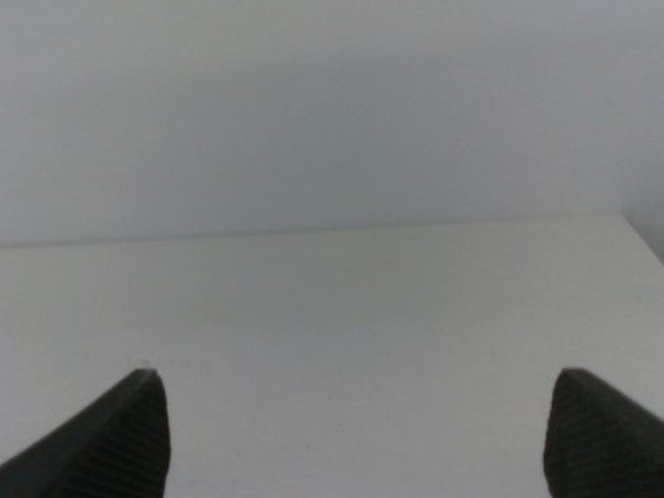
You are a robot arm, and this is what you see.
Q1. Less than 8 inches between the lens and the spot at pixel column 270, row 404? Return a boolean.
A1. False

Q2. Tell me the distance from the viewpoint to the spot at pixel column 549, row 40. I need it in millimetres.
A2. About 560 millimetres.

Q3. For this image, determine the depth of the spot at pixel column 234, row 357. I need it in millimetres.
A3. About 459 millimetres.

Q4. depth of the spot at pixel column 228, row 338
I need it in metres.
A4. About 0.482 metres.

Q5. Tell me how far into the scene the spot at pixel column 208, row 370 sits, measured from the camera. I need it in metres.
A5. About 0.448 metres.

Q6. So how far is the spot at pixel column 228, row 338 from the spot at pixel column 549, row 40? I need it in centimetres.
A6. About 38.0 centimetres.

